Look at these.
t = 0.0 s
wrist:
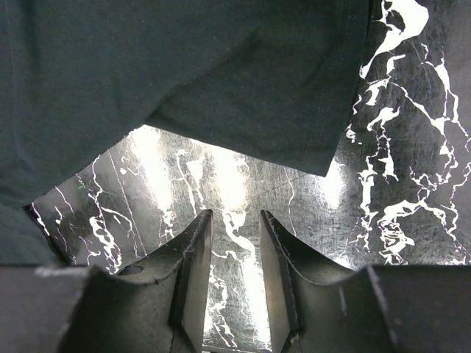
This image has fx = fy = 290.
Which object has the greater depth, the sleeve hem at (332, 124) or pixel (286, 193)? Pixel (286, 193) lies farther out.
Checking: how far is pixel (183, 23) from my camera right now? That's 21.1 cm.
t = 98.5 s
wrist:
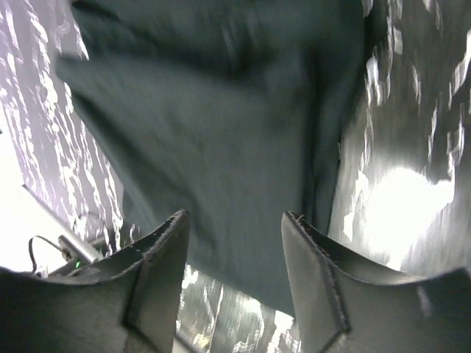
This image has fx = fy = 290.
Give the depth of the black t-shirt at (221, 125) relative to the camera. I'd estimate 21.3 cm.
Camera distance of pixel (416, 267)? It's roughly 19.1 cm from the lens.
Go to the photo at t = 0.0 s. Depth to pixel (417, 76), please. Approximately 18.6 cm.
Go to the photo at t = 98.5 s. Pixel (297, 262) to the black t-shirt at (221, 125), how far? The distance is about 13.1 cm.
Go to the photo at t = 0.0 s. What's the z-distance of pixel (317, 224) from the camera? Looks like 25.4 cm.
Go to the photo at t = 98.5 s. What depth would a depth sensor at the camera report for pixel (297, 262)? Close to 10.9 cm.
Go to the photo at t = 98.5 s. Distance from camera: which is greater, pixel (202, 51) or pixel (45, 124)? That would be pixel (45, 124).
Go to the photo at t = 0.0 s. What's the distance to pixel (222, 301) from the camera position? 33.1 cm.
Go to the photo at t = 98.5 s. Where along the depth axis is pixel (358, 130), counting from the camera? Somewhere near 18.2 cm.
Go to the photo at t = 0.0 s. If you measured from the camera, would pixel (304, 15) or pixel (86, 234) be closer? Pixel (304, 15) is the nearer one.
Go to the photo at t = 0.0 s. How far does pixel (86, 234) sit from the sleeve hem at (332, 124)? That's roughly 30.6 cm.
